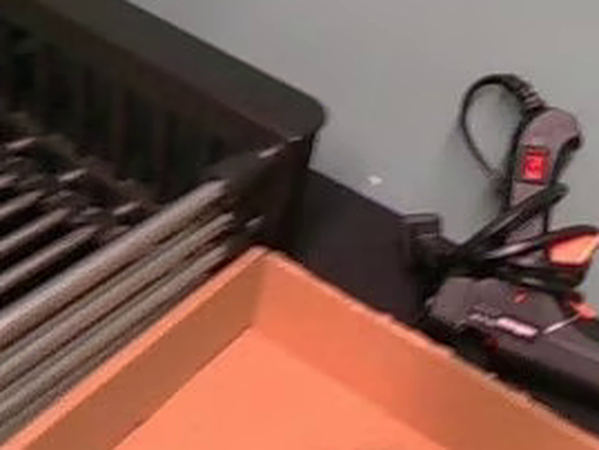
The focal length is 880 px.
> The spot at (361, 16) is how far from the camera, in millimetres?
403 mm
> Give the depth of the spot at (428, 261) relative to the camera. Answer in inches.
14.7 in
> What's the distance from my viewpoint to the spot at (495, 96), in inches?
14.9 in
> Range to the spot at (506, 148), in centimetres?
38.7 cm
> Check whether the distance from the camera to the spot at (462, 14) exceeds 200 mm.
yep
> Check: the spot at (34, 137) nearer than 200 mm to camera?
nope
